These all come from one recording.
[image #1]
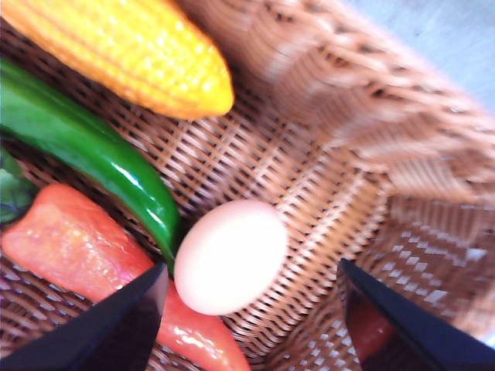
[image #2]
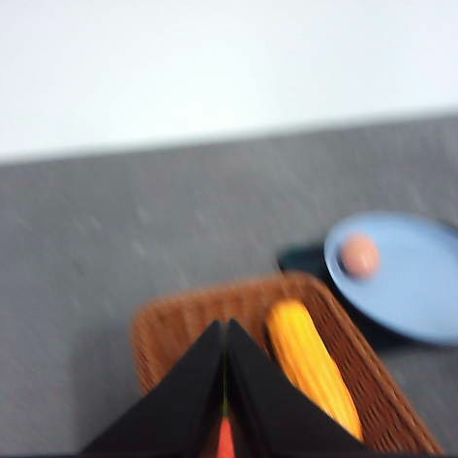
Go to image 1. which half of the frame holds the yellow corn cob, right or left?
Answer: left
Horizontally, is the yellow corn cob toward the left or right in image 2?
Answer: right
